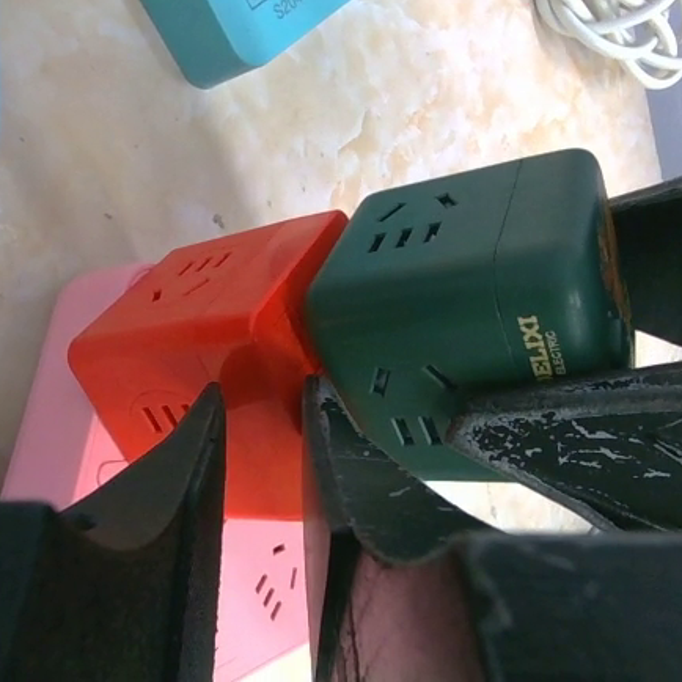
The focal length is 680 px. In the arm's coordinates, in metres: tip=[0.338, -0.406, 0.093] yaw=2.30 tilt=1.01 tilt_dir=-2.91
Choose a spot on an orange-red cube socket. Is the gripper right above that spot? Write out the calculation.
Orange-red cube socket: pixel (205, 324)
Spot straight below the gripper: (264, 393)
Gap right in the image ≈ -0.011 m
Gap up in the image ≈ 0.014 m
Image right, in the arm's axes = (cos(yaw), sin(yaw)) = (cos(2.30), sin(2.30)) = (-0.666, 0.746)
Image up, in the arm's axes = (-sin(yaw), cos(yaw)) = (-0.746, -0.666)
Move = gap right * image right + gap up * image up = -0.011 * (-0.666, 0.746) + 0.014 * (-0.746, -0.666) = (-0.003, -0.018) m
Target = tip + move = (0.338, -0.406) + (-0.003, -0.018) = (0.335, -0.424) m
Length of the move = sqrt((-0.003)^2 + (-0.018)^2) = 0.018 m
Lined up (within 0.02 m)? 0.018 < 0.02, so yes
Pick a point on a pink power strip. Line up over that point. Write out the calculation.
Pink power strip: pixel (65, 453)
Spot straight below the gripper: (264, 393)
Gap right in the image ≈ -0.024 m
Gap up in the image ≈ -0.021 m
Image right, in the arm's axes = (cos(yaw), sin(yaw)) = (cos(2.30), sin(2.30)) = (-0.666, 0.746)
Image up, in the arm's axes = (-sin(yaw), cos(yaw)) = (-0.746, -0.666)
Move = gap right * image right + gap up * image up = -0.024 * (-0.666, 0.746) + (-0.021) * (-0.746, -0.666) = (0.032, -0.004) m
Target = tip + move = (0.338, -0.406) + (0.032, -0.004) = (0.370, -0.410) m
Length of the move = sqrt(0.032^2 + (-0.004)^2) = 0.032 m
Already lined up (within 0.02 m)? 0.032 >= 0.02, so no
